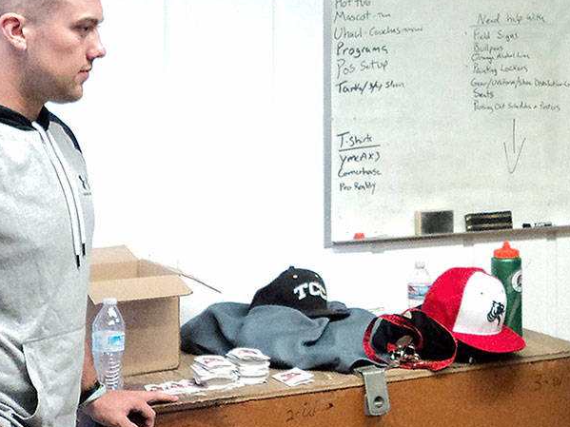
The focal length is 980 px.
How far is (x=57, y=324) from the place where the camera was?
1527 mm

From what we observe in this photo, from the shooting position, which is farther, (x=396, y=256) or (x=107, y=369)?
(x=396, y=256)

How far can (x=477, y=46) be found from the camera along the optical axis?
296cm

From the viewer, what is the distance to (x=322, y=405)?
7.32ft

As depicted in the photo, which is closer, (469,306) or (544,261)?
(469,306)

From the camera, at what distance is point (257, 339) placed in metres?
2.44

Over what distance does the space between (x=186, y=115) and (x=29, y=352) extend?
4.29 feet

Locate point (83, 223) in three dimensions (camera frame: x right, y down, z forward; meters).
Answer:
(-0.32, 0.02, 1.60)

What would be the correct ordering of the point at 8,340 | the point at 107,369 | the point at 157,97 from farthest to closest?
the point at 157,97 > the point at 107,369 > the point at 8,340

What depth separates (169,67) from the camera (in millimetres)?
2665

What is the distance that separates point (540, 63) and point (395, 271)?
2.69 feet

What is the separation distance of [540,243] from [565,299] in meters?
0.22

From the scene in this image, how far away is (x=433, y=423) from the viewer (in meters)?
2.35

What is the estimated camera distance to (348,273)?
2868 mm

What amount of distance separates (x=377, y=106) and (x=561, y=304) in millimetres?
943

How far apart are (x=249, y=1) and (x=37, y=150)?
1330 millimetres

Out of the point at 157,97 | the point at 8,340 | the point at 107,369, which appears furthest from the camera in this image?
the point at 157,97

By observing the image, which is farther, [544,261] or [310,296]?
[544,261]

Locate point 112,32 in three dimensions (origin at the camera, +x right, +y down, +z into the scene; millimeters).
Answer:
(-448, -473, 2591)

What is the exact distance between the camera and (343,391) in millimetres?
2247

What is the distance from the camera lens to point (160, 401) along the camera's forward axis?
6.84ft

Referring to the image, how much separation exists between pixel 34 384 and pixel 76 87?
1.53 feet

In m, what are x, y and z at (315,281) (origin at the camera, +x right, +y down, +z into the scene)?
(0.08, 0.18, 2.64)
